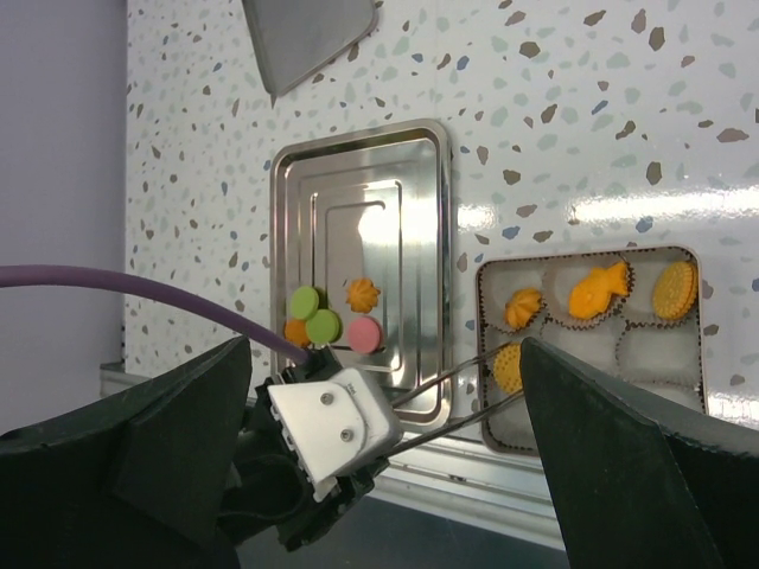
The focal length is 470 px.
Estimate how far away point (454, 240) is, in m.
0.505
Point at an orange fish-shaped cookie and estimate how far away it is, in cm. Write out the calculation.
Location: (591, 295)
Edges: (569, 311), (626, 270)
Apparent span = sqrt((626 - 569)**2 + (311 - 270)**2) = 70 px
True span ~ 5.9 cm
Depth = focal length * true span / apparent span = 470 * 5.9 / 70 = 39.6 cm
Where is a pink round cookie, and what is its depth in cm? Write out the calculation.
Location: (364, 331)
Edges: (365, 317), (365, 353)
Apparent span = 353 - 317 = 36 px
True span ~ 4.3 cm
Depth = focal length * true span / apparent span = 470 * 4.3 / 36 = 56.1 cm
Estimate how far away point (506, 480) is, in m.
0.476
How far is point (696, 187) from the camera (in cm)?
39.4
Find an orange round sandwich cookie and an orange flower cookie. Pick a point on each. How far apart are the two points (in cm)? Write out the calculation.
Orange round sandwich cookie: pixel (676, 291), depth ~ 36.8 cm
Orange flower cookie: pixel (362, 293), depth ~ 55.2 cm
Offset across the image ~ 26.0 cm
Depth offset = 55.2 - 36.8 = 18.4 cm
Total distance = sqrt(offset across the image**2 + depth offset**2) = sqrt(26.0**2 + 18.4**2) = 31.9 cm
